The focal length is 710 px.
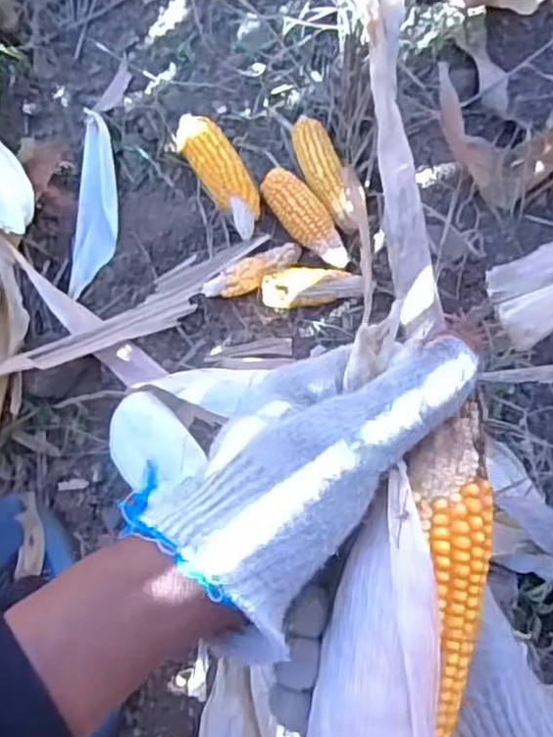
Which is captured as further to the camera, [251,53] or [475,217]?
[251,53]

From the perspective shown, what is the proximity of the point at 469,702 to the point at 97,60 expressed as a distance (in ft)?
3.003

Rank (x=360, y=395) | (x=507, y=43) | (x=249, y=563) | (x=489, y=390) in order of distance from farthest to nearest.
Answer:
(x=507, y=43), (x=489, y=390), (x=360, y=395), (x=249, y=563)

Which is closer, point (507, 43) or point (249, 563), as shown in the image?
point (249, 563)

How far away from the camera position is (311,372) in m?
0.285

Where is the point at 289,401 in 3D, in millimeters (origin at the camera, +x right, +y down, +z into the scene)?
(5, 13, 274)

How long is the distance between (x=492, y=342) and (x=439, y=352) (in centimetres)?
45.1

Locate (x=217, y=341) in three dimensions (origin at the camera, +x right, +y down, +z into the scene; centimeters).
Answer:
(-6.4, -3.0, 77.4)

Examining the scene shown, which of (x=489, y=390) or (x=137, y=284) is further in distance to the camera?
(x=137, y=284)

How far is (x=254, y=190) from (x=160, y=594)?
610 mm

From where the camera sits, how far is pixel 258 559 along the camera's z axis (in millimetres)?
245

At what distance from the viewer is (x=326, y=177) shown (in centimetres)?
79.7

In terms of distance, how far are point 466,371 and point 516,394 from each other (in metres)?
0.498

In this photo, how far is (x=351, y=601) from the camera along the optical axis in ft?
0.887

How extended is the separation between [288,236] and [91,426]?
29.9cm

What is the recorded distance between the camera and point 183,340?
0.765 metres

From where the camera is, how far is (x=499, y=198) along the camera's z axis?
791 millimetres

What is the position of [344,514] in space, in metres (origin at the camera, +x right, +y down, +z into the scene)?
(0.024, 0.052, 0.253)

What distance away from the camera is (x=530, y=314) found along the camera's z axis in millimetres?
609

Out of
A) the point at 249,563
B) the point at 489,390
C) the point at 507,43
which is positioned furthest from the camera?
the point at 507,43

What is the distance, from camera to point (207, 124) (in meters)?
0.821

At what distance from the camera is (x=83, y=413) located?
756mm

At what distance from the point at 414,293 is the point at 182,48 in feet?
1.631
